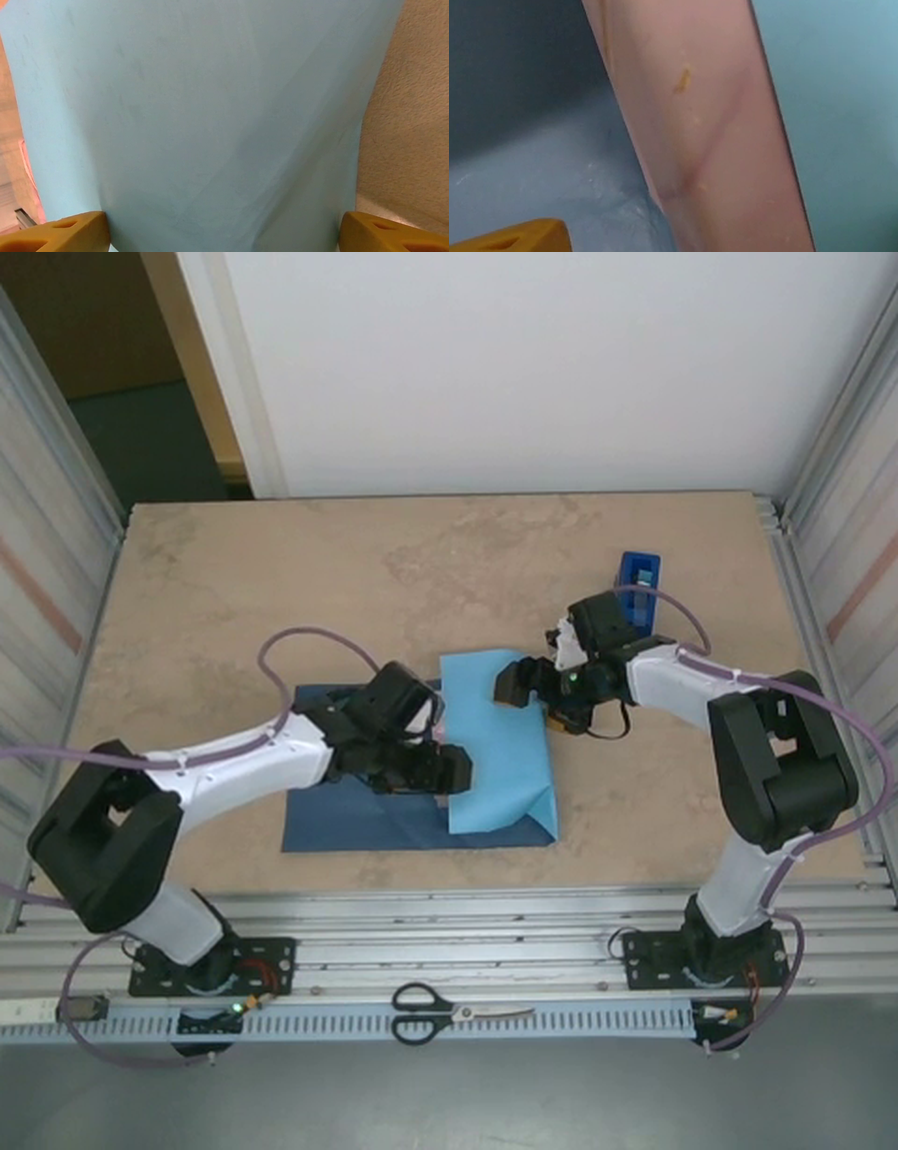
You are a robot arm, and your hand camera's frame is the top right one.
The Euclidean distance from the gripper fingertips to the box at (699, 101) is 4.0 cm.
